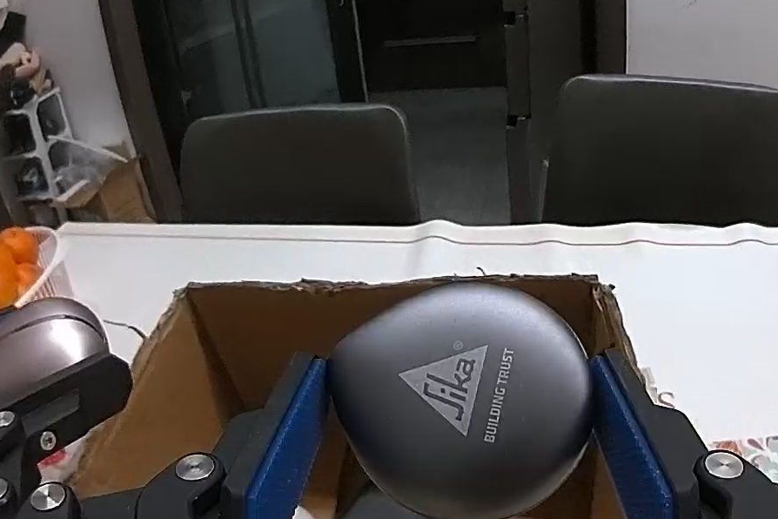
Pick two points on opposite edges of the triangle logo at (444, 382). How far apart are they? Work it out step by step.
Physical size ≈ 1.6 cm
Opposite edges: (400, 372), (477, 391)
Size in the image = √((477 - 400)² + (391 - 372)²) = 79 px
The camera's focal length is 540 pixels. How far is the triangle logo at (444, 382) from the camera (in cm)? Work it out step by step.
Distance = focal length · physical size / size in the image = 540 · 1.6 / 79 = 10.9 cm
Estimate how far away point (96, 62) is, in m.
1.439
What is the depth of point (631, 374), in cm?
10.0
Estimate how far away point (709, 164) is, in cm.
68.3
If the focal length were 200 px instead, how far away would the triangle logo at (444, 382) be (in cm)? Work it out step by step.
Distance = focal length · physical size / size in the image = 200 · 1.6 / 79 = 4.1 cm
